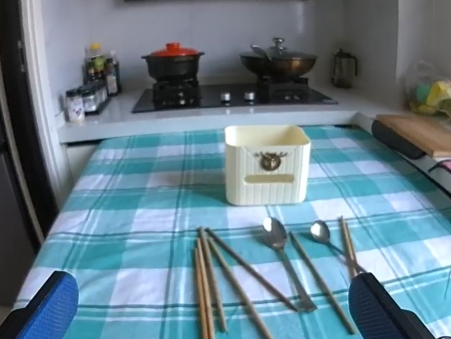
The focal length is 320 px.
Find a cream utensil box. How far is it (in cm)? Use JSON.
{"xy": [267, 160], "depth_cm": 58.8}
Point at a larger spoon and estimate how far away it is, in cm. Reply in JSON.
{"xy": [276, 234], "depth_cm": 52.2}
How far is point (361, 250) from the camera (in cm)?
49.2
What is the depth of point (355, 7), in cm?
126.8
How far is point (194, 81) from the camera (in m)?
1.25
